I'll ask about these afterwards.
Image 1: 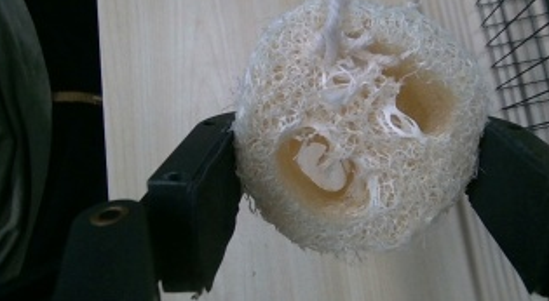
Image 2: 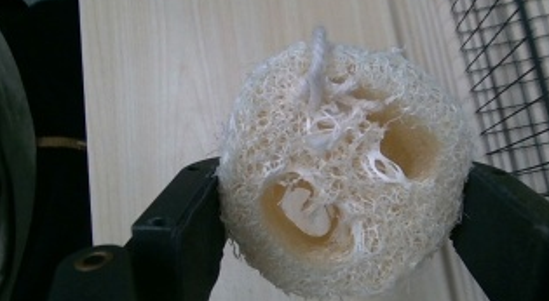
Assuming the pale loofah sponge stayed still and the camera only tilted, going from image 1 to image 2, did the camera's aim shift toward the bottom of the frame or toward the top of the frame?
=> toward the top of the frame
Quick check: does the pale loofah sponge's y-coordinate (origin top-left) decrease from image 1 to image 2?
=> no
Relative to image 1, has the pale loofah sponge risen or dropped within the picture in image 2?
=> dropped
